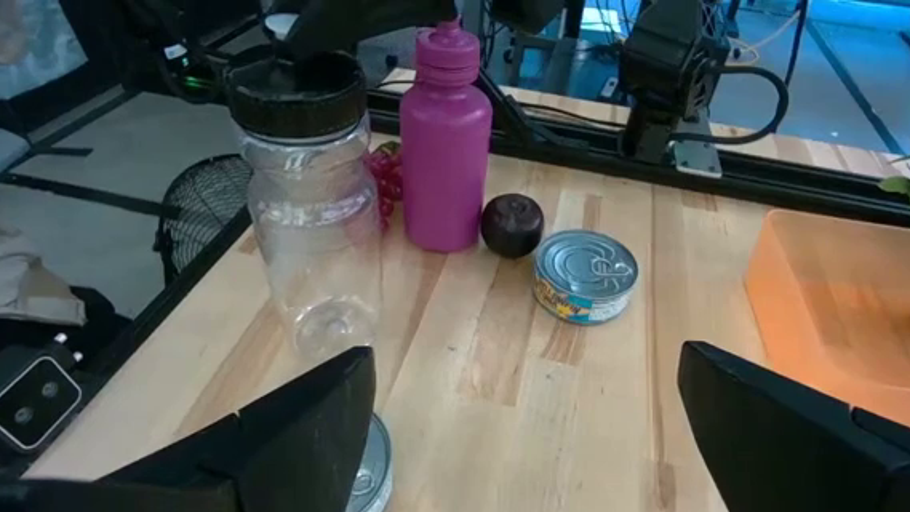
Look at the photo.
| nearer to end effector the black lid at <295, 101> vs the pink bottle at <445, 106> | The black lid |
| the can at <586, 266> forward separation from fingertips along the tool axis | 30.6 cm |
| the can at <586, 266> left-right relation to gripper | Right |
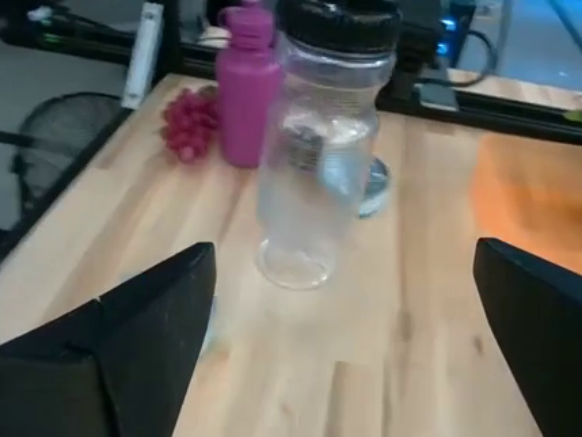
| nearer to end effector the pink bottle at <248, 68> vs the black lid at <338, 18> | The black lid |
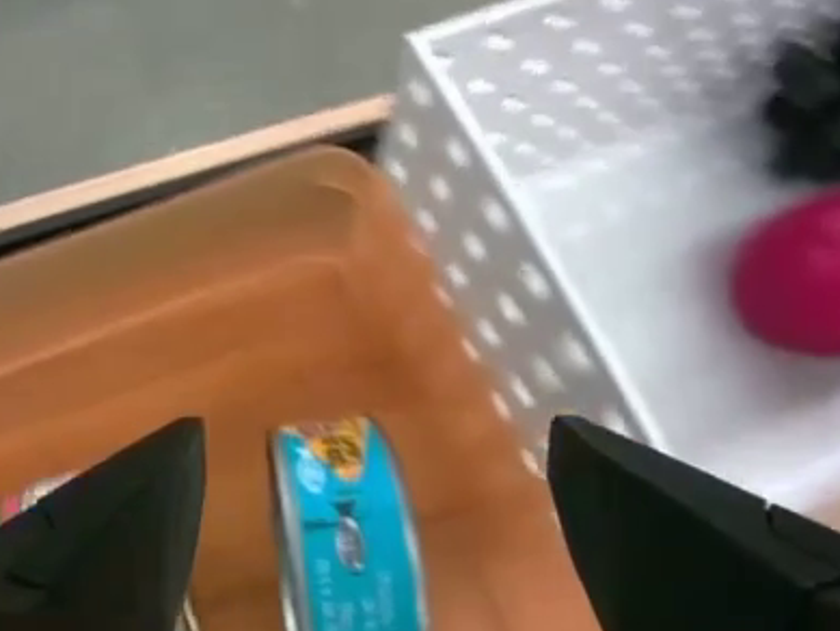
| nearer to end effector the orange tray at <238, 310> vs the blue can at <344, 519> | The blue can |
